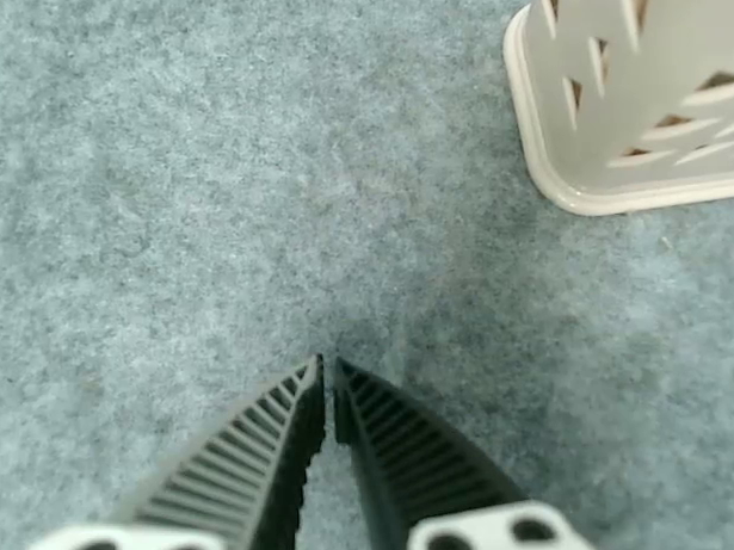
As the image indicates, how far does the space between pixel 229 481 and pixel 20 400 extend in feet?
0.27

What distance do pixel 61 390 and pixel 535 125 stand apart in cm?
14.6

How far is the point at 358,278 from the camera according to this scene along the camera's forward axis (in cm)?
14.8

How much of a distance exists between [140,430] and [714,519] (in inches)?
6.03

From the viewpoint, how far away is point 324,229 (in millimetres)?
148

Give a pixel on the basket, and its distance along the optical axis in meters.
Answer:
[641,96], 0.105 meters

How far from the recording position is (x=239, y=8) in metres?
0.15

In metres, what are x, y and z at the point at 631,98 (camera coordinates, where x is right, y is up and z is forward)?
(0.052, 0.035, 0.108)

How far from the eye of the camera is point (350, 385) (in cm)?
11.7

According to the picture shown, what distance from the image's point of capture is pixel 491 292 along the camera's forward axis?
0.490ft

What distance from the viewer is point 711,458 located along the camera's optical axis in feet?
0.48

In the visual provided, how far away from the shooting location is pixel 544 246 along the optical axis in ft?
0.50

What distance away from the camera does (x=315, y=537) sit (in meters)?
0.14

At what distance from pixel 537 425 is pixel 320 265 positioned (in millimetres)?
72

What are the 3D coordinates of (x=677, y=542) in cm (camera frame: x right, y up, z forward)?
(8.1, -7.0, 14.4)
